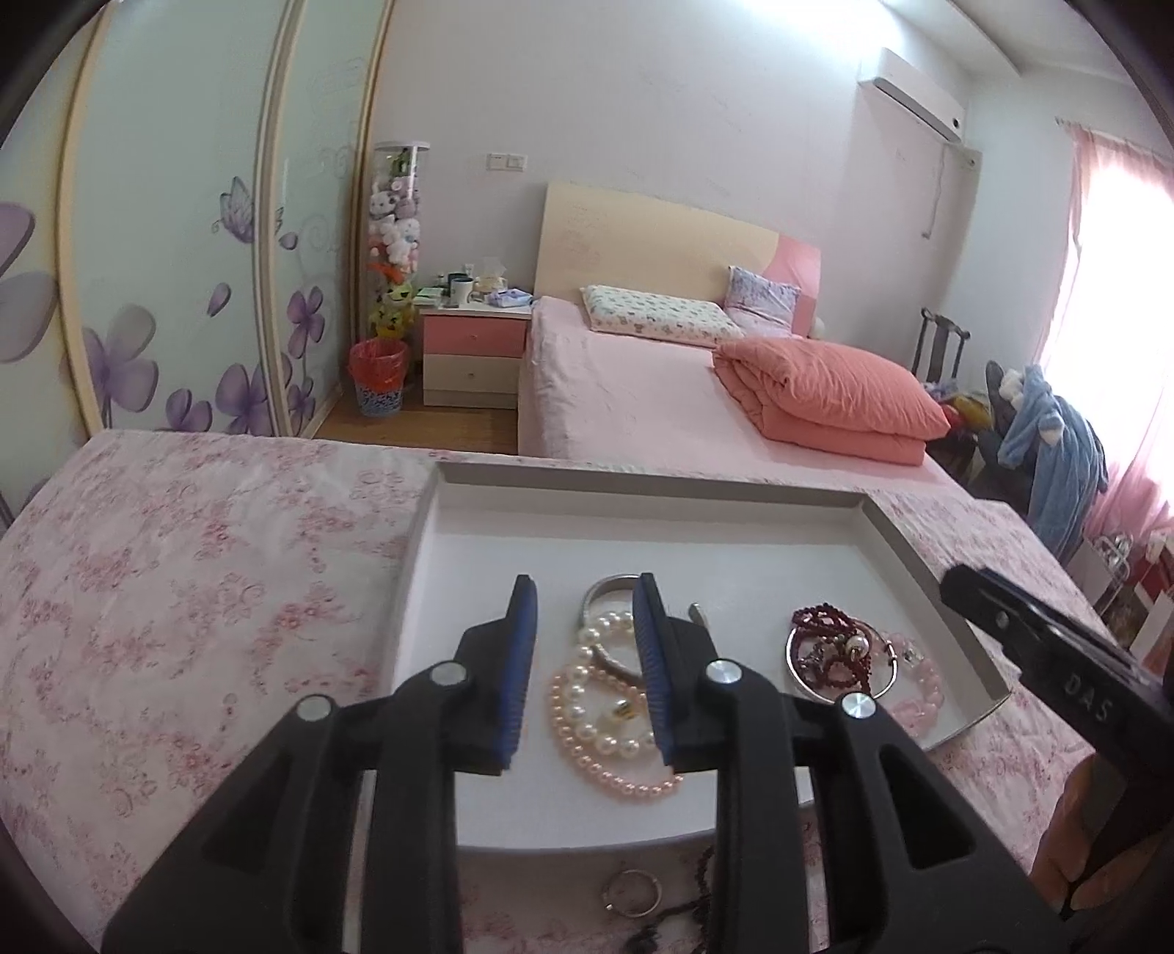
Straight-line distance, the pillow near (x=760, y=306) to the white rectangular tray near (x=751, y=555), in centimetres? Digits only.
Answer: 206.7
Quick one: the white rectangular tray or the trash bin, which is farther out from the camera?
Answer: trash bin
